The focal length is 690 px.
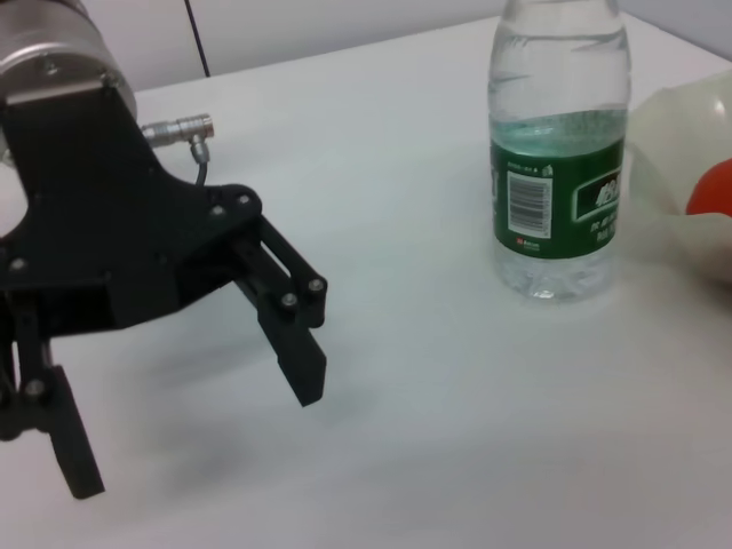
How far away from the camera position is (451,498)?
0.860 ft

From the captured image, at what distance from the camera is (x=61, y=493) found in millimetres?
285

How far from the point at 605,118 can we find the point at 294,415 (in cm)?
18.3

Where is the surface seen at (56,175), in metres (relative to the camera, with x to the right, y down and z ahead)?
(-0.103, -0.033, 0.226)

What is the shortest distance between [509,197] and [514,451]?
11.5 cm

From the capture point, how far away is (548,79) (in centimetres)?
28.4

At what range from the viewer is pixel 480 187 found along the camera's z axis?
1.462 feet

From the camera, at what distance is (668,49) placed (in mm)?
593

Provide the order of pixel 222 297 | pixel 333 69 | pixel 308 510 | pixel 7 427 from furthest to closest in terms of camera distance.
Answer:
1. pixel 333 69
2. pixel 222 297
3. pixel 308 510
4. pixel 7 427

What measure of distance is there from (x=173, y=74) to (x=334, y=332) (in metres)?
0.46

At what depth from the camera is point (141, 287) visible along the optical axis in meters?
0.21

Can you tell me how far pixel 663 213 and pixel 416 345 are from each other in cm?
13.0

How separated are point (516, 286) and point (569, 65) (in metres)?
0.11

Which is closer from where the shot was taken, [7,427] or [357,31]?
[7,427]

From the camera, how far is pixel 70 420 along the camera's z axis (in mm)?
197

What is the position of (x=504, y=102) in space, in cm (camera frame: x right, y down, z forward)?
(5.6, -7.5, 29.9)

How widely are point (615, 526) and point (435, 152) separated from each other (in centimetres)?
30.6

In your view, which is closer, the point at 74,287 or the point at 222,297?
the point at 74,287

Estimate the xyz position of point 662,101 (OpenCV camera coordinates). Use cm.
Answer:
(16.1, -9.8, 38.9)

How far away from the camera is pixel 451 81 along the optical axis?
0.59m

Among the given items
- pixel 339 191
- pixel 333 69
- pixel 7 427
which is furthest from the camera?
pixel 333 69

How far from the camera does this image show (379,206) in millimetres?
442

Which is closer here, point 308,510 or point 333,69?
point 308,510
